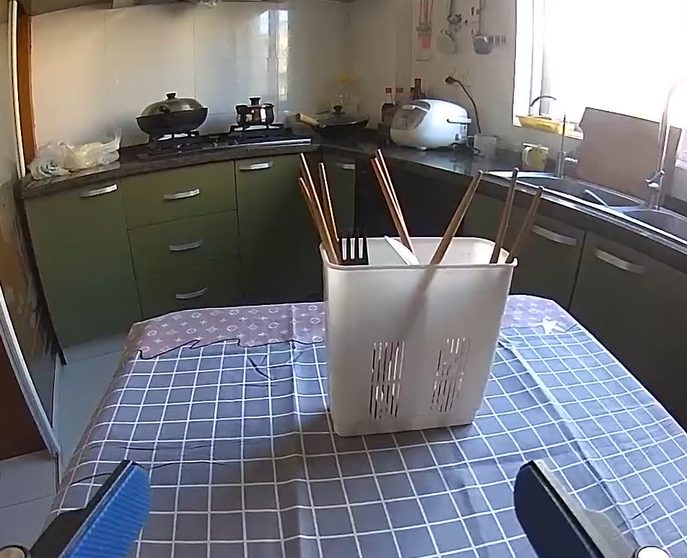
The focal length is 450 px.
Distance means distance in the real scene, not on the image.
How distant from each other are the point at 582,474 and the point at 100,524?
36.9 centimetres

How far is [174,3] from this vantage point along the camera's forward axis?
1.817 metres

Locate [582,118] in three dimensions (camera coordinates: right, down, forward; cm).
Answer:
(86.6, -61.6, 138.5)

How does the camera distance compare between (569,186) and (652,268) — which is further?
(569,186)

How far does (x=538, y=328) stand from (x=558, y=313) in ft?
0.240

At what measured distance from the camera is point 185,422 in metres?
0.377

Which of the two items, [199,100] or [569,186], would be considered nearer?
[569,186]

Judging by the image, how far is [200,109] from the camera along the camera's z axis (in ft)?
5.850

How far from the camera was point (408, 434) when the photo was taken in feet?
1.207

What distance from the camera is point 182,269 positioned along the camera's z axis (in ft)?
5.985

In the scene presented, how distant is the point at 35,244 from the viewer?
4.704ft

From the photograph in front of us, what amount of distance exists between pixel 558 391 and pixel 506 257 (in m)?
0.190

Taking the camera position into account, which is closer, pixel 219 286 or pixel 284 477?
pixel 284 477

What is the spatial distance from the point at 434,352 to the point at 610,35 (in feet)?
5.346

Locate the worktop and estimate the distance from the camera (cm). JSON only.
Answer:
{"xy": [408, 556], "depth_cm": 25.2}

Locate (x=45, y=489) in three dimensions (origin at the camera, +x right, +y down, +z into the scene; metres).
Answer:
(-0.932, 0.621, 1.034)

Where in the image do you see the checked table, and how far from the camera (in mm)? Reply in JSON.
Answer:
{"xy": [335, 556], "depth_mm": 253}

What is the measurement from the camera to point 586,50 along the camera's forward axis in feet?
4.454

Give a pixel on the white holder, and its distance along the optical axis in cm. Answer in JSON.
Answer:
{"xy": [418, 340], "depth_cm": 33.0}

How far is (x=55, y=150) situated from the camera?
1.541 m
